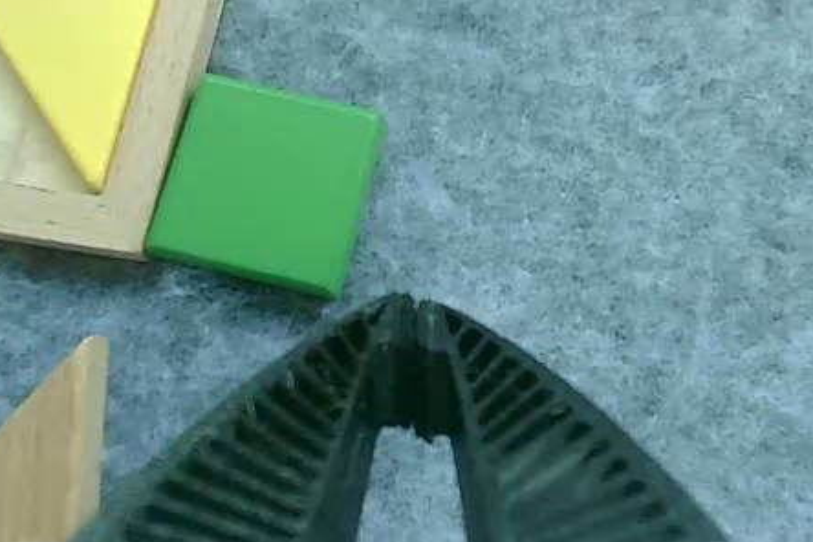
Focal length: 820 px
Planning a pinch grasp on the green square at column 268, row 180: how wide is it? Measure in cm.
3.6 centimeters

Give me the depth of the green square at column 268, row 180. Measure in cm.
15.1 centimeters

